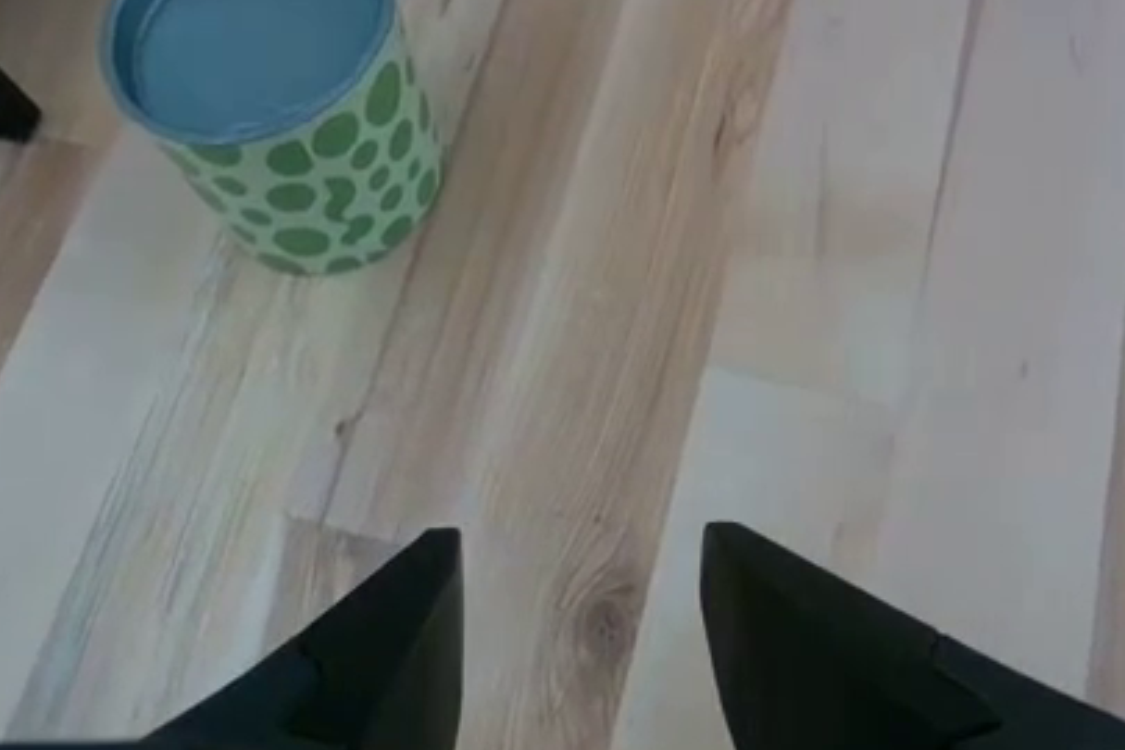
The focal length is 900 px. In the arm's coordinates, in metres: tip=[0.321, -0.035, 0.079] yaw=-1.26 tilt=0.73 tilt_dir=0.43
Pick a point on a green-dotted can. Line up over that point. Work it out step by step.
Green-dotted can: at (256, 54)
Spot straight below the gripper: (593, 652)
Offset right in the picture ≈ -0.066 m
Offset up in the picture ≈ 0.120 m
Picture right, in the arm's axes = (cos(yaw), sin(yaw)) = (cos(-1.26), sin(-1.26)) = (0.306, -0.952)
Picture up, in the arm's axes = (-sin(yaw), cos(yaw)) = (0.952, 0.306)
Move = offset right × picture right + offset up × picture up = -0.066 × (0.306, -0.952) + 0.120 × (0.952, 0.306) = (0.094, 0.100) m
New position = tip + move = (0.321, -0.035) + (0.094, 0.100) = (0.415, 0.065) m
Distance to move = √(0.094² + 0.100²) = 0.137 m
Lined up before the move (within 0.02 m)? 0.137 ≥ 0.02, so no
